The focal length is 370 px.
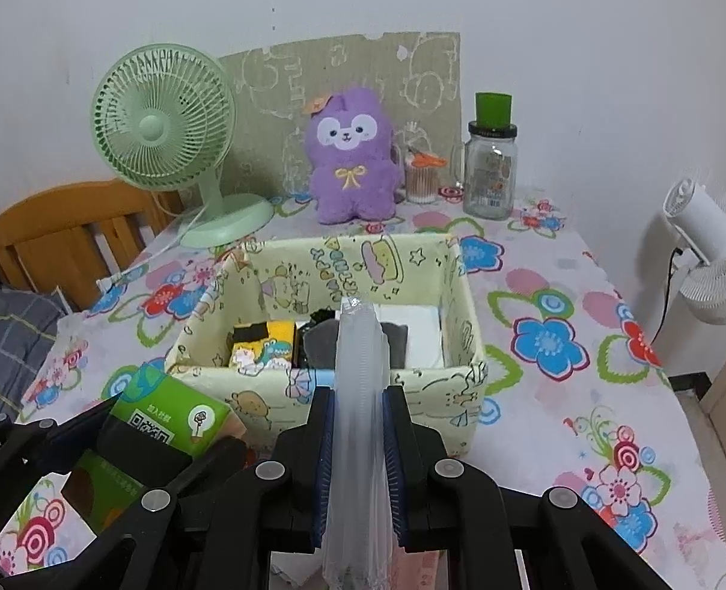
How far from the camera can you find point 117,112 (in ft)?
1.210

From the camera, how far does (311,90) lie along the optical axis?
0.559 meters

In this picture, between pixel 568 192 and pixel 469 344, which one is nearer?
pixel 469 344

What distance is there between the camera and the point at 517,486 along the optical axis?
219mm

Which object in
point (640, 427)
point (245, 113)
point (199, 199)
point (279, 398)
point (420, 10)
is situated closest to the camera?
point (279, 398)

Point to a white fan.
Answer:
(720,254)

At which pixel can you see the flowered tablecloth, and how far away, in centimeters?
[570, 392], 27.6 centimeters

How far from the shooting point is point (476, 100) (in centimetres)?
45.1

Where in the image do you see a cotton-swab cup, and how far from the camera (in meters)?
(421, 178), 0.565 meters

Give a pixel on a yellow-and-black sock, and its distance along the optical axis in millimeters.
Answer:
(264, 341), 273 millimeters

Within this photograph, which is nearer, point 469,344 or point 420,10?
point 469,344

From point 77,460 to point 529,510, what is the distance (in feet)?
0.509

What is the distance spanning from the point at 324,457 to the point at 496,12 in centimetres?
66.0

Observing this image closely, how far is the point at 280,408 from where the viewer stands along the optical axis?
205 mm

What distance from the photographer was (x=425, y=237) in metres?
0.306

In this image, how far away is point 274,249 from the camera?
318 millimetres

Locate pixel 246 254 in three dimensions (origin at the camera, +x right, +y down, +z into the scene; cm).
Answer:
(-10.5, -3.7, 32.3)

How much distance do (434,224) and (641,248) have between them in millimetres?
551

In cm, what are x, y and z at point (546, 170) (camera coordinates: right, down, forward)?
(34.3, -23.4, 60.4)

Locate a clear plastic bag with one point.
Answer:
(358, 434)

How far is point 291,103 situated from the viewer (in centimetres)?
57.5

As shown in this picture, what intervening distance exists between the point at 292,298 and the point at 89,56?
0.721 meters
